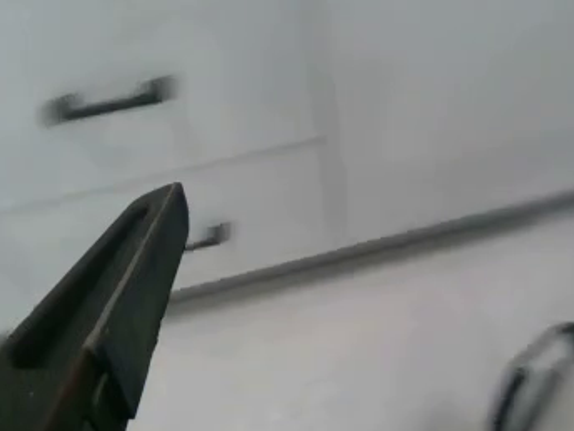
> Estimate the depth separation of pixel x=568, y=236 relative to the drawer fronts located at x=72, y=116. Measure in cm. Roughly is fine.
32 cm
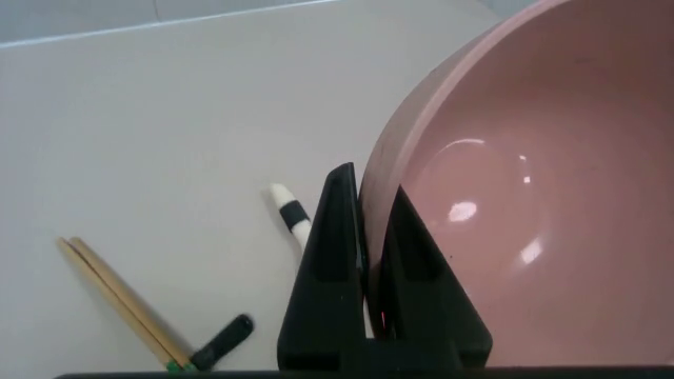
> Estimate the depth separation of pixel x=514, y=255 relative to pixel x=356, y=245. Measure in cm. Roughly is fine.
6 cm
